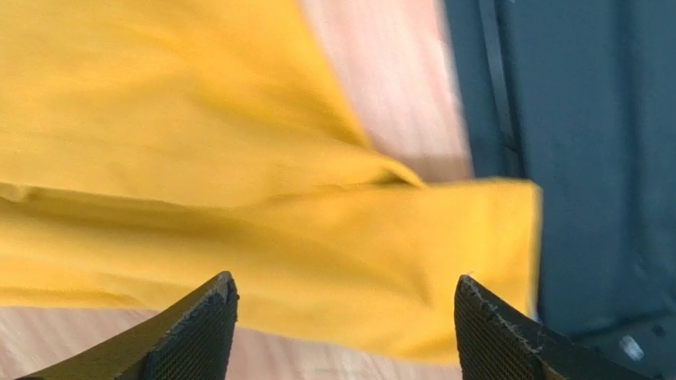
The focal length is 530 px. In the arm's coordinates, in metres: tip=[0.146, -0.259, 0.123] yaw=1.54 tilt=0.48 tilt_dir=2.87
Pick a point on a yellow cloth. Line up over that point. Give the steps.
Yellow cloth: pixel (93, 143)
Spot straight below the gripper: (316, 166)
Offset right in the image ≈ -0.100 m
Offset up in the image ≈ 0.015 m
Image right, in the arm's axes = (cos(yaw), sin(yaw)) = (cos(1.54), sin(1.54)) = (0.031, 1.000)
Image up, in the arm's axes = (-sin(yaw), cos(yaw)) = (-1.000, 0.031)
Move = offset right * image right + offset up * image up = -0.100 * (0.031, 1.000) + 0.015 * (-1.000, 0.031) = (-0.018, -0.100) m
New position = tip + move = (0.146, -0.259) + (-0.018, -0.100) = (0.128, -0.359) m
Distance to move = sqrt((-0.018)^2 + (-0.100)^2) = 0.102 m
Lined up to begin with (within 0.02 m)? 0.102 >= 0.02, so no
